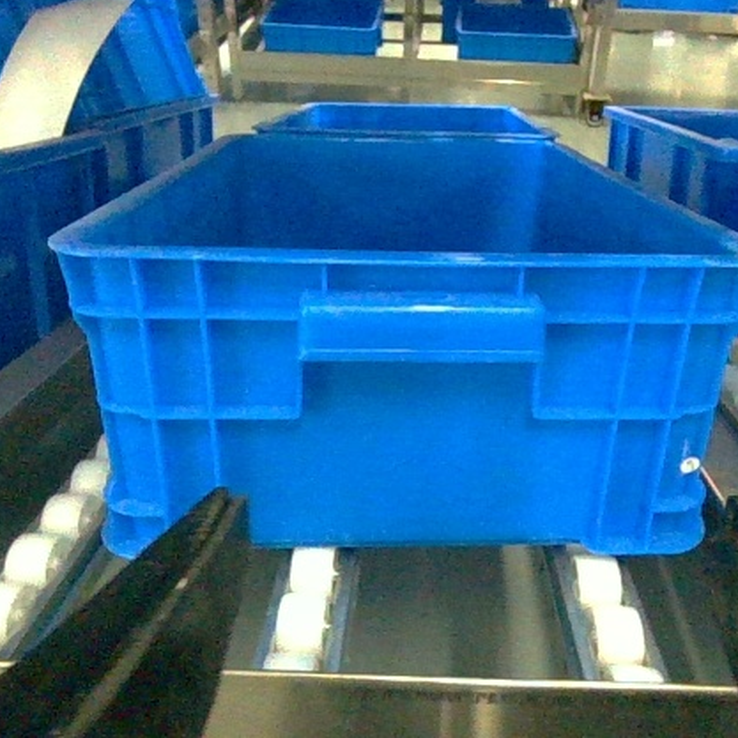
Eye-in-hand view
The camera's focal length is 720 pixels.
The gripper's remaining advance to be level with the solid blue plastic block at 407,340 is 0.181 metres.
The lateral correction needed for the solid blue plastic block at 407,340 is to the left.
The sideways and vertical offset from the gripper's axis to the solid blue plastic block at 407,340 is 0.012 metres left and 0.085 metres down.
